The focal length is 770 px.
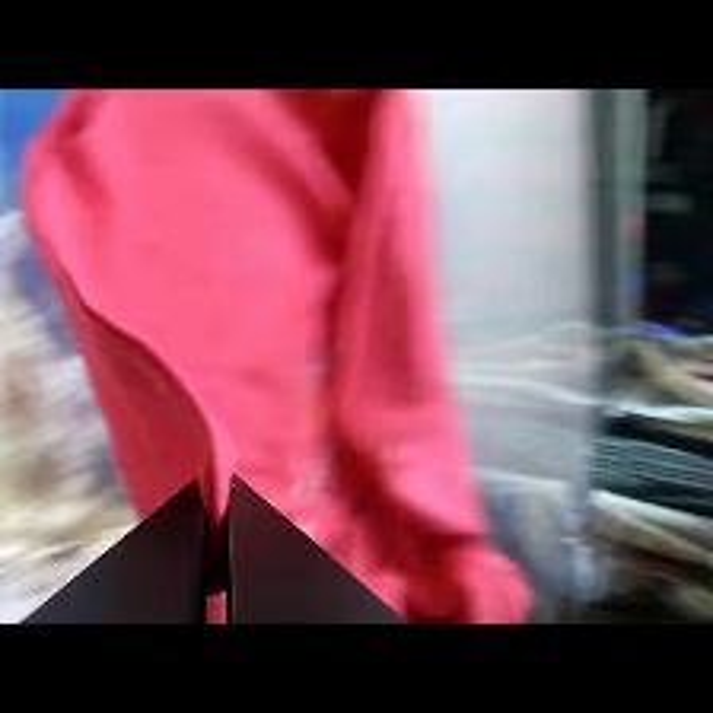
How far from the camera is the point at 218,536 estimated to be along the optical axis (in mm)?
144

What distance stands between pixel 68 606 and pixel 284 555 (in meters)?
0.033

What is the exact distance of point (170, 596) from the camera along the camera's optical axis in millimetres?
109

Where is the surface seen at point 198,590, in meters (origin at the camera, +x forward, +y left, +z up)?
(0.132, 0.023, -0.038)

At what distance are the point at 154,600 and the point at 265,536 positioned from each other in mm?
27

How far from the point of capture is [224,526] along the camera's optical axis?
137 millimetres

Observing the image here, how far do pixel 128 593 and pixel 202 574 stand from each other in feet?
0.102

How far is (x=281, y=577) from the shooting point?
11.2 cm

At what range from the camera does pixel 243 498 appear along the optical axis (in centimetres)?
14.8

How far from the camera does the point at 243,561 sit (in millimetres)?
119

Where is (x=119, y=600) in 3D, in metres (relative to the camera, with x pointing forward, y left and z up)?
(0.104, 0.029, -0.031)

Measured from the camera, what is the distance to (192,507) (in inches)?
5.57

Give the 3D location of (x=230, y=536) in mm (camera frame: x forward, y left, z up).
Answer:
(130, 17, -29)

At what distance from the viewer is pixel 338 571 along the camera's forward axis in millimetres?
115

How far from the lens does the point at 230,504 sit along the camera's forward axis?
142 millimetres

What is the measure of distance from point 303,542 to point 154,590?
0.092 feet
